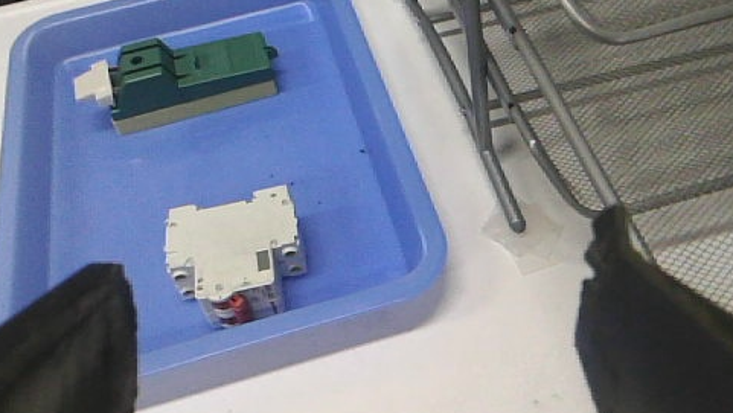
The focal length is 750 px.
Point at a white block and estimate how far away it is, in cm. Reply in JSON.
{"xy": [236, 259], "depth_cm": 41.6}
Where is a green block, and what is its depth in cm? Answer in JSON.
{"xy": [188, 81], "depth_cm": 52.5}
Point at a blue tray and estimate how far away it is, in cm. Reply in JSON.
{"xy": [396, 145], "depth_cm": 47.0}
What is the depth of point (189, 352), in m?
0.390
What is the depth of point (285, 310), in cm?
43.3
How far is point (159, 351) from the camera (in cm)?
39.4
